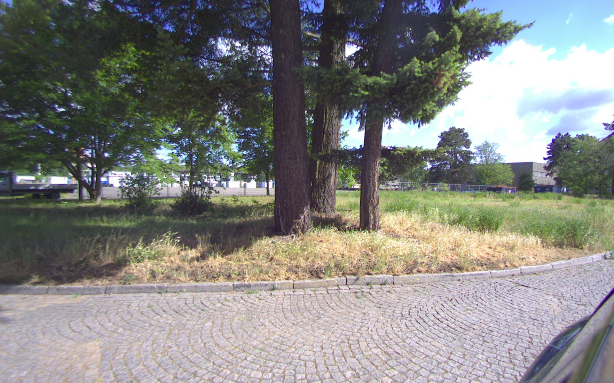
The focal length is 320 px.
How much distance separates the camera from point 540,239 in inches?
315

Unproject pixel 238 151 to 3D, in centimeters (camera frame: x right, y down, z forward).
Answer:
(-489, -263, 2392)

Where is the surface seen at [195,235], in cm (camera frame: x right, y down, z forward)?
(-219, 93, 649)

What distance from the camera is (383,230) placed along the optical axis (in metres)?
7.84

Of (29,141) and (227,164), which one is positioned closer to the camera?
(29,141)

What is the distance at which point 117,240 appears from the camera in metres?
6.28

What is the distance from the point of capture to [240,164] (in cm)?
2644

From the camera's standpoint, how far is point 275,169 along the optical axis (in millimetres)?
6519

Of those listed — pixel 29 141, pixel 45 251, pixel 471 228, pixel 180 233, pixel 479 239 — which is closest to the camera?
pixel 45 251

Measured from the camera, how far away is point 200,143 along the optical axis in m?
23.9

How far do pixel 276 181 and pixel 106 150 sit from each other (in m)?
14.5

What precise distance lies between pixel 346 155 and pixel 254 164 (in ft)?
14.3

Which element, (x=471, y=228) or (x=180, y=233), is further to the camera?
(x=471, y=228)

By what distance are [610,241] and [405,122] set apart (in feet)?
21.2

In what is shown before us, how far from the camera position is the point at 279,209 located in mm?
6724

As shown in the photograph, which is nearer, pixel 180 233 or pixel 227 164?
pixel 180 233

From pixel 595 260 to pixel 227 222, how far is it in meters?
8.70

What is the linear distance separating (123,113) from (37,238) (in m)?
3.38

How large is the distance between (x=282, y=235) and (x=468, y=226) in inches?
278

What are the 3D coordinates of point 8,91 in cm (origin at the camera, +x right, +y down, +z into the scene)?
(-1311, -414, 1414)

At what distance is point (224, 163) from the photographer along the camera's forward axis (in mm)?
24861

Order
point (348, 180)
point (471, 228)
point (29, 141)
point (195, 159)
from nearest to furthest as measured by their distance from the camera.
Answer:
point (471, 228), point (348, 180), point (29, 141), point (195, 159)

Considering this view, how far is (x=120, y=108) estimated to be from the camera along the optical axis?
8.45 metres
